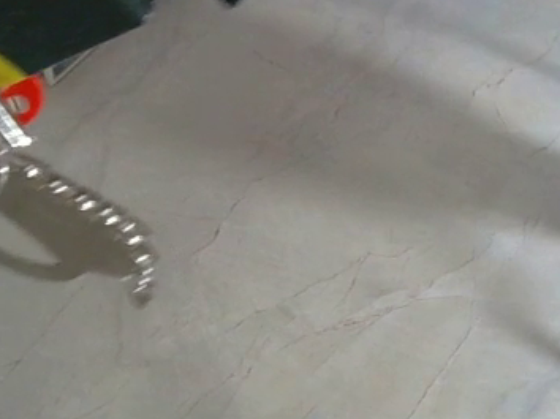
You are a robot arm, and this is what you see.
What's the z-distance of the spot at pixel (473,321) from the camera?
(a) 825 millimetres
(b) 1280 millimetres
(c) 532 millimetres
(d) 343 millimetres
d
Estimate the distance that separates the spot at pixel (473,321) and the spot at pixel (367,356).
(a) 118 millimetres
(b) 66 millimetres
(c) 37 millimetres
b
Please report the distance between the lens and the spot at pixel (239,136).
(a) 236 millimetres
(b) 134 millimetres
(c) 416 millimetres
c
